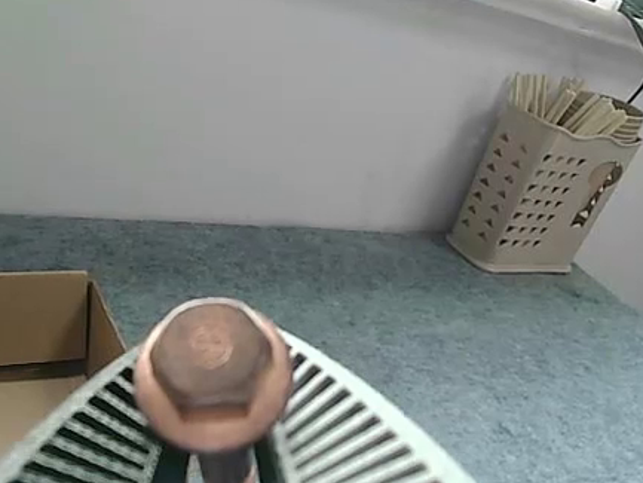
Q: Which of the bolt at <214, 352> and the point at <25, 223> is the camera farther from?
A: point at <25, 223>
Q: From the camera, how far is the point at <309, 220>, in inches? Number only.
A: 25.3
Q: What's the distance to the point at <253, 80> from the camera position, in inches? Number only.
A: 20.8
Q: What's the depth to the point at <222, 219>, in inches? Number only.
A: 23.2
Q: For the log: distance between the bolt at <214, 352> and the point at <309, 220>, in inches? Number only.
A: 21.5
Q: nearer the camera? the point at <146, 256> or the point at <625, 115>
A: point at <146, 256>
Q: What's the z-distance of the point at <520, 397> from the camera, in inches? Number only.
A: 20.4
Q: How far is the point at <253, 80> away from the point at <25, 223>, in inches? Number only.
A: 8.1
